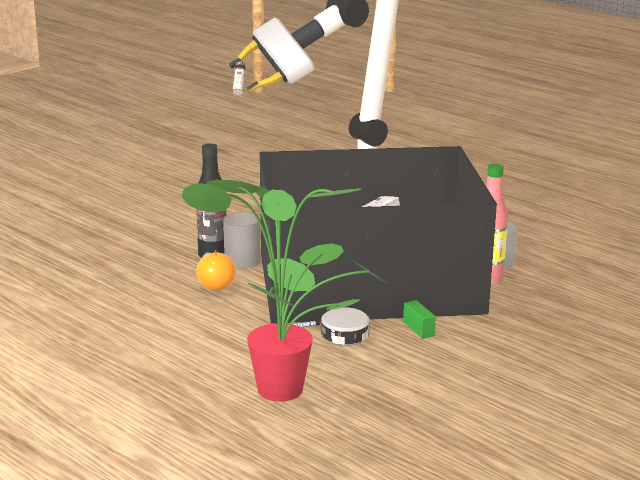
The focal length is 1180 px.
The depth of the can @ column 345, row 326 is 204cm.
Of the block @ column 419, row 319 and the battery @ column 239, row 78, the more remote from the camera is the battery.
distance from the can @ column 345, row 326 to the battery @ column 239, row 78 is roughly 67cm
